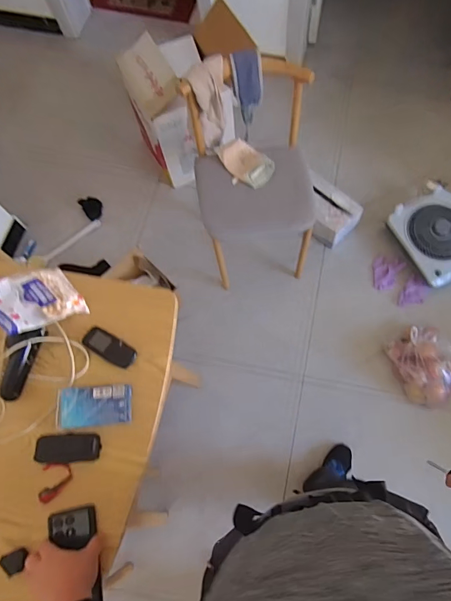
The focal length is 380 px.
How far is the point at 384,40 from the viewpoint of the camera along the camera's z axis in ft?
7.23

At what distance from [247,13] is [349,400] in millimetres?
1769

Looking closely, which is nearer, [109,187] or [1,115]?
[109,187]

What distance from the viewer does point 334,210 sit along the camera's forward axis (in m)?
1.54

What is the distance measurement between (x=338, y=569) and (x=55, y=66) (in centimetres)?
250.3

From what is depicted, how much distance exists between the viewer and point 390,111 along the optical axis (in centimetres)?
200.0

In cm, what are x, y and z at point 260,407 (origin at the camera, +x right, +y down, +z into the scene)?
(14.0, 41.7, 139.7)

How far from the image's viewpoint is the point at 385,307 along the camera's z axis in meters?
1.50

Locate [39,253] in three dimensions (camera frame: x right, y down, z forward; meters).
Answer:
(-0.749, -0.173, 1.722)

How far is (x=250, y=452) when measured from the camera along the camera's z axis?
1342mm

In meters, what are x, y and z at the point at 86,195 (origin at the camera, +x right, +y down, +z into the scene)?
(-0.588, -0.442, 1.825)

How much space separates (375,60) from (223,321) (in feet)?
5.79

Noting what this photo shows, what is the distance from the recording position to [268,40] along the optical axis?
1.92 metres

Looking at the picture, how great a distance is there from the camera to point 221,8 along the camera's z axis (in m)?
1.54

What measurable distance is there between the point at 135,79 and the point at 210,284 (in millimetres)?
795

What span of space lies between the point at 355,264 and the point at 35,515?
137.1cm

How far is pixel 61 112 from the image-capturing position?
2.13 meters

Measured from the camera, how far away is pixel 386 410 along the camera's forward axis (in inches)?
52.30

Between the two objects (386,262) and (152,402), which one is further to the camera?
(386,262)

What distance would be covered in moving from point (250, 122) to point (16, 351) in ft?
3.29

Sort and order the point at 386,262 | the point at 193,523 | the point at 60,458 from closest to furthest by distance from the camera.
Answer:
the point at 60,458 < the point at 193,523 < the point at 386,262

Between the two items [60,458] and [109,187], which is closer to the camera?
[60,458]

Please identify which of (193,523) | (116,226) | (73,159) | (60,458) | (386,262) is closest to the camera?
(60,458)
